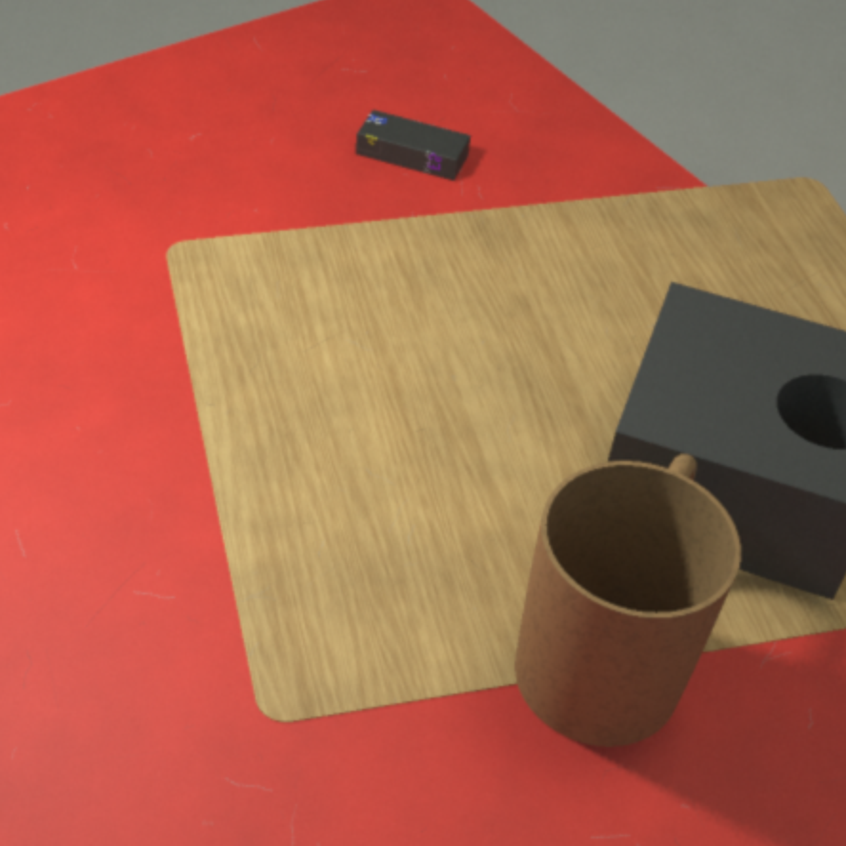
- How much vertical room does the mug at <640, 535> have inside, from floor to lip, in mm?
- 99 millimetres.
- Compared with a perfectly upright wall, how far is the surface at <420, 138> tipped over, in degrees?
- 89°.
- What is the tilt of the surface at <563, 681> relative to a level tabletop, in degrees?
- 88°.
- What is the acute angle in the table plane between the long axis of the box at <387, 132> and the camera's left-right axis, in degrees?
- 19°.
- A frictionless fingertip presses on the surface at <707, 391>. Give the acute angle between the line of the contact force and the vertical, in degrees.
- 0°.
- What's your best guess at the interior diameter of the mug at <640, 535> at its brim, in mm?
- 76 millimetres.
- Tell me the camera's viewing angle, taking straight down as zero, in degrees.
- 44°.
